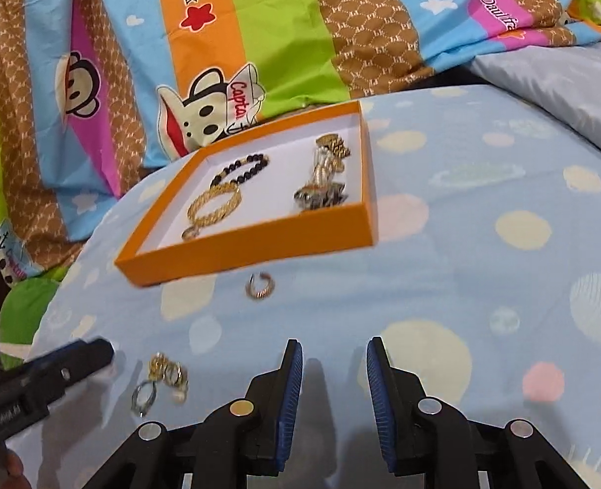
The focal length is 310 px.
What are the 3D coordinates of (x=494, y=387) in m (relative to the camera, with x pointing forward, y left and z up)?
(0.096, -0.077, -0.056)

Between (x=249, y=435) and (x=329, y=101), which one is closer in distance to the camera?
(x=249, y=435)

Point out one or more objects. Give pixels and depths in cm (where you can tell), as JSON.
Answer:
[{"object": "black bead bracelet", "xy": [244, 170]}, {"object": "orange tray", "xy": [244, 248], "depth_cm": 19.6}, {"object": "gold bangle", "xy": [214, 206]}, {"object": "striped monkey-print quilt", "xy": [283, 15], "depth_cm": 43.3}, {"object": "loose ring", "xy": [259, 285]}]

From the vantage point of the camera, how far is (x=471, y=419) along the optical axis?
0.297ft

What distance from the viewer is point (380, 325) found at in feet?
0.46

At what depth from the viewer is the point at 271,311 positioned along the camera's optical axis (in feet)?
0.56

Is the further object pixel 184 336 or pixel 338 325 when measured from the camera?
pixel 184 336

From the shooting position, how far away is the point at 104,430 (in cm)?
14.9

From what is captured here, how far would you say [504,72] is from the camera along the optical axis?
29.0 cm

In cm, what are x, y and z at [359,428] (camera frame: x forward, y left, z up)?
(10.6, -2.3, -7.4)

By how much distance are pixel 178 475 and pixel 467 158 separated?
0.874 feet

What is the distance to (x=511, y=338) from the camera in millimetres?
107

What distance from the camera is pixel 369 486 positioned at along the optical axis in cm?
8.7

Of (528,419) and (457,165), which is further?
(457,165)

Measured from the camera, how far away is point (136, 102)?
1.728 ft

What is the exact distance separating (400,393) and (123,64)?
0.74m

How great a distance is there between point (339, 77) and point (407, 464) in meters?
0.50

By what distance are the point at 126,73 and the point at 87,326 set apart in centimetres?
54.1
